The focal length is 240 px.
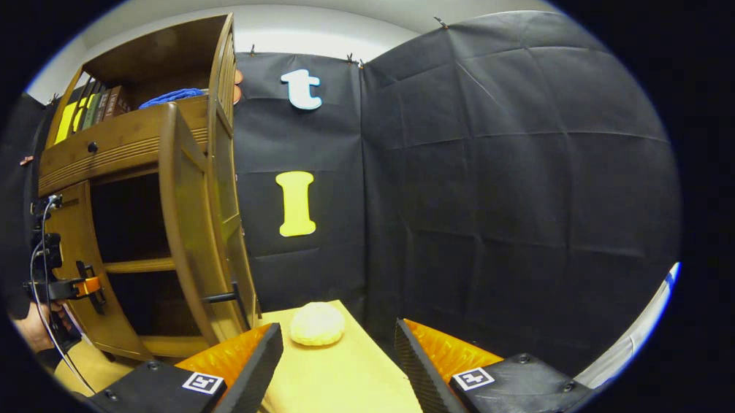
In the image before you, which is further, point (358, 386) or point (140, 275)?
point (140, 275)

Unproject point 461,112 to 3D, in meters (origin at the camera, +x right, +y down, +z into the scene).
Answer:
(0.351, -0.387, 0.745)

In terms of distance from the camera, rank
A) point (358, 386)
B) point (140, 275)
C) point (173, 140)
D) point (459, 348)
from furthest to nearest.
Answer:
point (140, 275)
point (358, 386)
point (173, 140)
point (459, 348)

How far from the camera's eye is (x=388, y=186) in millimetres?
1116

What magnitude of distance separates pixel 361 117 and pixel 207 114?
3.325ft

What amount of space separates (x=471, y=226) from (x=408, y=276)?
1.414ft

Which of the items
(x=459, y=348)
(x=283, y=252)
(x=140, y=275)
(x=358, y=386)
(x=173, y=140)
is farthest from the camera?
(x=283, y=252)

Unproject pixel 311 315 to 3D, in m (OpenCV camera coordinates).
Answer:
(-0.162, 0.379, 0.628)

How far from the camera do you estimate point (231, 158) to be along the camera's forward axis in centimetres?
69.4

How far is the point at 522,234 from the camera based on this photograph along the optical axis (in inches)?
23.75

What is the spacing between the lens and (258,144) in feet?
3.131

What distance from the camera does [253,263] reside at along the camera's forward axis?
97.0 centimetres

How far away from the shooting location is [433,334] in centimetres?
11.4

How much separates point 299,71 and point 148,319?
4.861 feet

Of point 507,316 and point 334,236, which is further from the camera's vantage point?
point 334,236

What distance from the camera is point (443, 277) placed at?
864 millimetres

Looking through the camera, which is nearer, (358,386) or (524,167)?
(358,386)

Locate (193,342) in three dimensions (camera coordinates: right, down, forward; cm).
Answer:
(-46.3, 42.4, 40.3)

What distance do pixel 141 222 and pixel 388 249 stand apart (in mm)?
1103

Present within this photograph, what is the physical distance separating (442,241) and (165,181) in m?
0.886

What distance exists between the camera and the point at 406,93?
3.152 ft

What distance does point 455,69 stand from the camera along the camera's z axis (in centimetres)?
71.8

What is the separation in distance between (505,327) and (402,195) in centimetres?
75.9
